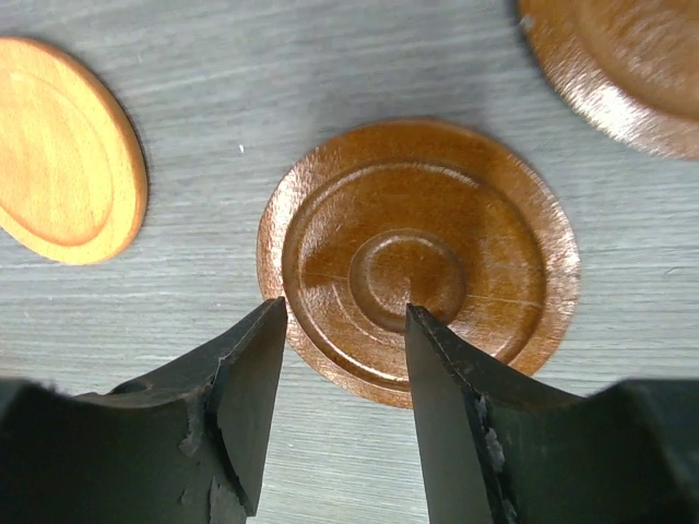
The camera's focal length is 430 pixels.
Prompt: how far away is point <638, 235> from the camera in this shot
A. 13.0 cm
B. 28.5 cm
C. 6.0 cm
Response: A

Prompt: For this image, is the camera closer to point <612, 67> or not, when compared with point <488, 290>?
A. Yes
B. No
Response: A

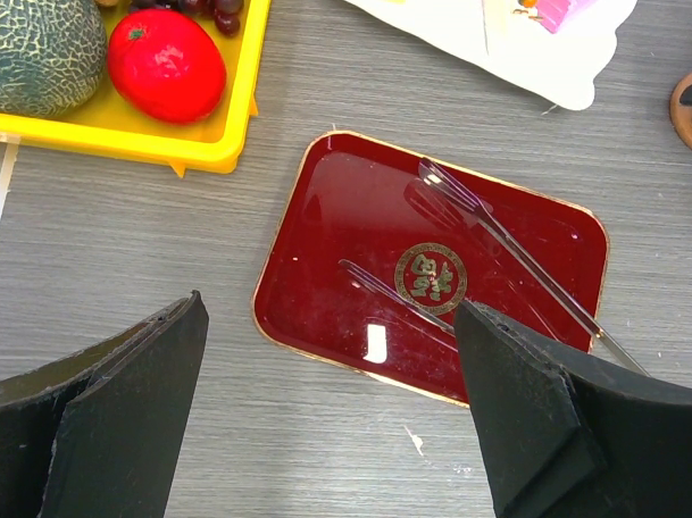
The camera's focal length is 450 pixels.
Prompt: how far away is point <184, 285> from the camera in this shot
A. 138.2 cm
B. 15.9 cm
C. 67.2 cm
D. 32.7 cm
Response: D

Prompt: For this image, is the camera closer to point <410, 84> or not, when compared with point <201, 471>?
A. No
B. Yes
Response: A

